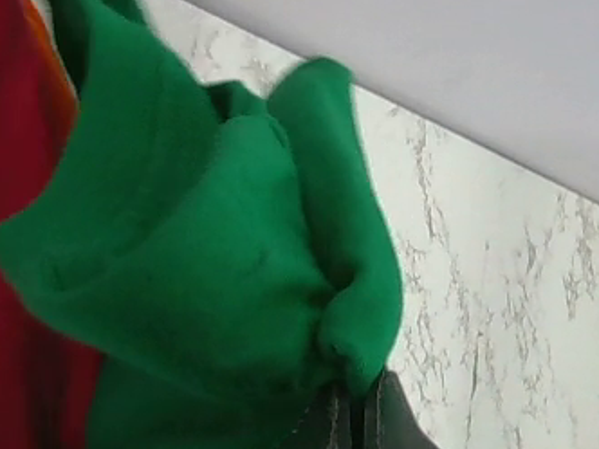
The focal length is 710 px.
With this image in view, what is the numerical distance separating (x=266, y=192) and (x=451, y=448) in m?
0.52

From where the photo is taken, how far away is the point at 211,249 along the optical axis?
141 millimetres

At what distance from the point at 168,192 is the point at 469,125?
0.51m

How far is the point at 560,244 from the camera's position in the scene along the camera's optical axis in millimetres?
728

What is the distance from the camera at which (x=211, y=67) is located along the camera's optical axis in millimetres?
495

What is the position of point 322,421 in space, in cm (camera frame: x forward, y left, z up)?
(10.3, -0.3, -2.9)

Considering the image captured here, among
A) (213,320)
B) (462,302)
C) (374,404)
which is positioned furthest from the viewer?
(462,302)

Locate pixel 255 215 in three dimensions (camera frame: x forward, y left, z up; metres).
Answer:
(0.146, 0.009, 0.002)

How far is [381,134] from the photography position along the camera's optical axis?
585mm

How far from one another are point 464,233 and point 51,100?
450mm

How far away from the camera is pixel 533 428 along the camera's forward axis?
67.8 centimetres

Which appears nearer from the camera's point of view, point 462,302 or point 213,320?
point 213,320

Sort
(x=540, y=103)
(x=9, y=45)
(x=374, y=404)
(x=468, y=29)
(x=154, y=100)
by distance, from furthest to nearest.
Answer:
(x=540, y=103) > (x=468, y=29) > (x=9, y=45) > (x=154, y=100) > (x=374, y=404)

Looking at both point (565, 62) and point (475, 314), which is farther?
point (475, 314)

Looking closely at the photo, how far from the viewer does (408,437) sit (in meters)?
0.10

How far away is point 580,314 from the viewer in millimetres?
741

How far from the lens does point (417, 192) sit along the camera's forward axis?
60.5 centimetres

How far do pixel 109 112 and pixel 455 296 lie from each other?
50.2cm

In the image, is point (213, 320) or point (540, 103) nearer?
point (213, 320)

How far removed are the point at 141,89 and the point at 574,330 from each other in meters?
0.67

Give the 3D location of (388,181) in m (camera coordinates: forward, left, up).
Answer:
(0.586, -0.074, 0.035)

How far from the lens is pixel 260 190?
0.492ft

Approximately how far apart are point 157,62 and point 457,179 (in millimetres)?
497
